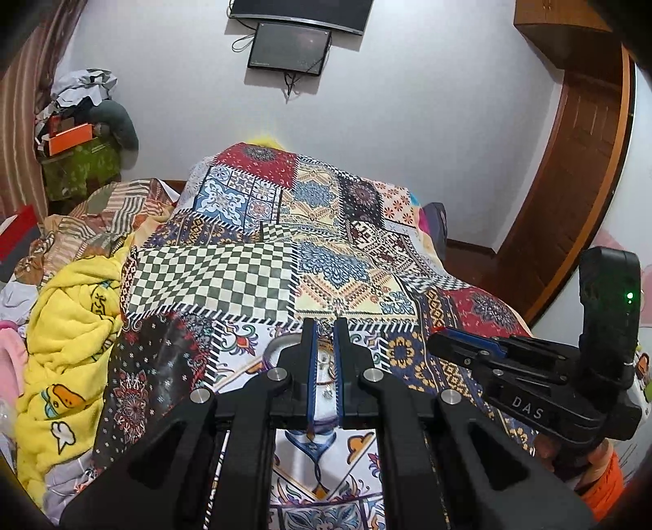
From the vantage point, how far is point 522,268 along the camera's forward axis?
158.4cm

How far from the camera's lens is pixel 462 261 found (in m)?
1.855

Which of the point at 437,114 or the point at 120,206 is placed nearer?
the point at 120,206

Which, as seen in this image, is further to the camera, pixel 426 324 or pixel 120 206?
pixel 120 206

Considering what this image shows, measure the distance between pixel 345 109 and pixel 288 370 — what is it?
4.905 ft

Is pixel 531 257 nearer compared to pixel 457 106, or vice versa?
pixel 457 106

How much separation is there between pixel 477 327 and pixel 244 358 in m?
0.346

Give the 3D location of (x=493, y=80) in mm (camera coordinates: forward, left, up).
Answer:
(1098, -1161, 1271)

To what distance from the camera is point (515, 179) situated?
5.238 ft

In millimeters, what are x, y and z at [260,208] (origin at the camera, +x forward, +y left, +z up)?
(615, 170, 139)

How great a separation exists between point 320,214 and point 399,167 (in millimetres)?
1095

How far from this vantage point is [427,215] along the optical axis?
158.9cm

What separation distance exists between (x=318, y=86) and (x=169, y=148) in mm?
974

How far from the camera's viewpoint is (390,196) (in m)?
0.812

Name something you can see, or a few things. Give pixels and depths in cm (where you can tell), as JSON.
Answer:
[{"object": "wall screen", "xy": [289, 48], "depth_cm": 93.3}, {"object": "yellow blanket", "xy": [69, 326]}, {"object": "green box", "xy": [78, 163]}, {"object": "wooden door", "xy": [578, 171]}, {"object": "heart-shaped purple jewelry tin", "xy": [277, 346]}, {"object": "patchwork quilt", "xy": [244, 277], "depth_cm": 30.8}]

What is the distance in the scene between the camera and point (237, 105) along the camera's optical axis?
45.45 inches

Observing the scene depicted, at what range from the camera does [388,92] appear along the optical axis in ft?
3.924

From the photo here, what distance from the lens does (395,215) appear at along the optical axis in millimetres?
780
